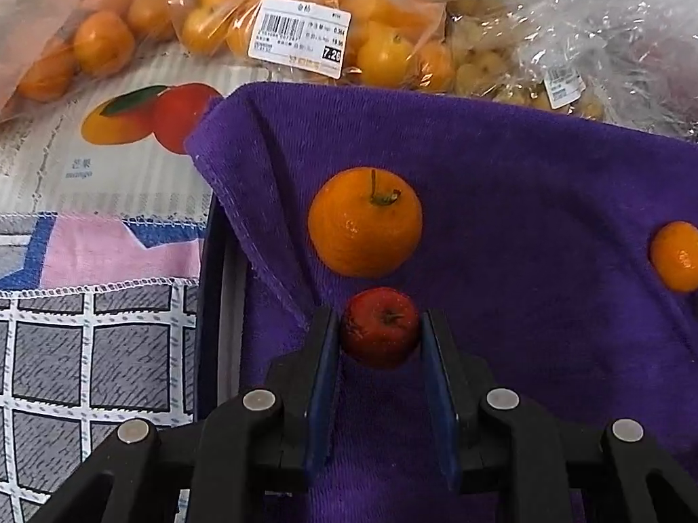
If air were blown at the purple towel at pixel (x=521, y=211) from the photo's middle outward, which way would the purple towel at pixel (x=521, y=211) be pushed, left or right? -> right
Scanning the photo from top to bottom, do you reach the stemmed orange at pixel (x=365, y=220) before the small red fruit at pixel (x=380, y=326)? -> yes
